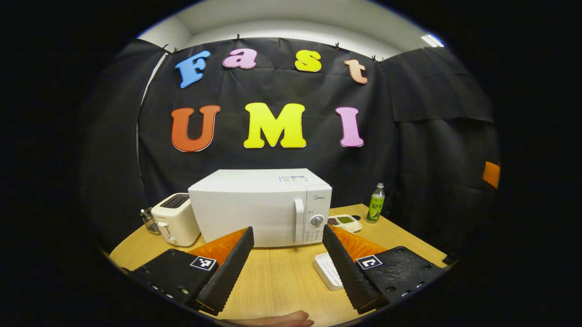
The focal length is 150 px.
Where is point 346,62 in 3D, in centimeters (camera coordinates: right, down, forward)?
(41.4, -85.3, 74.3)

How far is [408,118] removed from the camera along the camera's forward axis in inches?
27.13

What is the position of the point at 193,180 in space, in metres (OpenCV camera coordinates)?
(-0.530, 0.095, 0.671)

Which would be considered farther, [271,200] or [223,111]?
[223,111]

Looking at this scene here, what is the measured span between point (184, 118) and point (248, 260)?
0.825 metres

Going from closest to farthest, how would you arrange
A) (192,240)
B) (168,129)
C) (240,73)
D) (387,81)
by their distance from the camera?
(192,240)
(168,129)
(240,73)
(387,81)

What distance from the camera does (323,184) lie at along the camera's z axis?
0.402m

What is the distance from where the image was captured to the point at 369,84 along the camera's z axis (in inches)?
30.45

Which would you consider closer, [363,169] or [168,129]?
[168,129]

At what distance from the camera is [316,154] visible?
2.600 ft

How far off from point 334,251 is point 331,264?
0.286 meters

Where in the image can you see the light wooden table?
(282, 277)

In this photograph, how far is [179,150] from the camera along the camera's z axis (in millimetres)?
631

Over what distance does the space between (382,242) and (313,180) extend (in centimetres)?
37.8

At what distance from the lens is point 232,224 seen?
0.358 m

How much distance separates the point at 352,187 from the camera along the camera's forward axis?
839 mm

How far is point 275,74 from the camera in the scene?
71.3 centimetres

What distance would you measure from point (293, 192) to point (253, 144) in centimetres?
47.4
